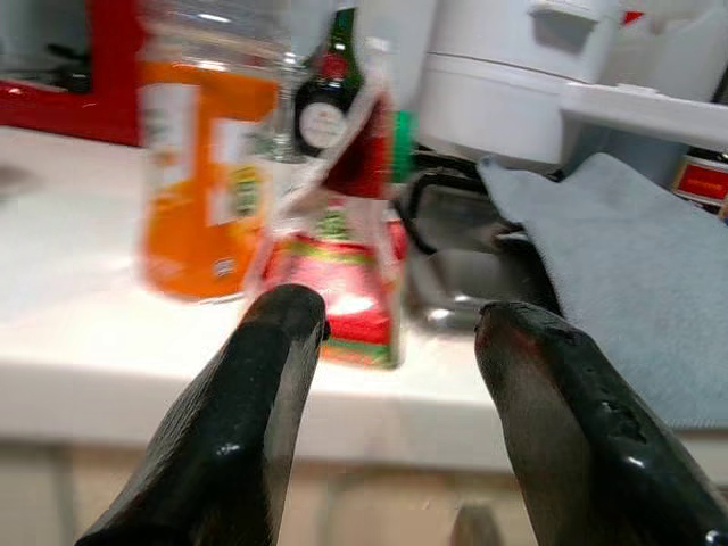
<question>Locate a red pouch with one point.</question>
<answer>(341, 245)</answer>
<question>Not the pixel distance, the real one: how far is the spot at pixel (714, 338) from the spot at pixel (688, 389)?</question>
<answer>1.4 inches</answer>
<question>How far does the camera sit from the spot at pixel (309, 490)?</question>
<answer>8.6 inches</answer>
